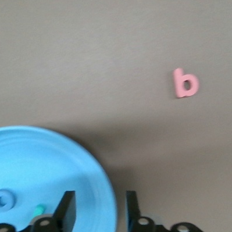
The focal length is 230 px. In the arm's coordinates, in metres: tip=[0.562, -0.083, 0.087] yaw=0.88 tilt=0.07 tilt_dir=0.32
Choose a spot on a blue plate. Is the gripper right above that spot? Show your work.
Blue plate: at (19, 162)
Spot straight below the gripper: (99, 170)
Gap right in the image ≈ -0.088 m
Gap up in the image ≈ 0.005 m
Image right, in the arm's axes = (cos(yaw), sin(yaw)) = (cos(0.88), sin(0.88)) = (0.637, 0.771)
Image up, in the arm's axes = (-sin(yaw), cos(yaw)) = (-0.771, 0.637)
Move = gap right × image right + gap up × image up = -0.088 × (0.637, 0.771) + 0.005 × (-0.771, 0.637) = (-0.060, -0.065) m
New position = tip + move = (0.562, -0.083) + (-0.060, -0.065) = (0.502, -0.148) m
Length of the move = √((-0.060)² + (-0.065)²) = 0.088 m
Lined up (within 0.02 m)? 0.088 ≥ 0.02, so no
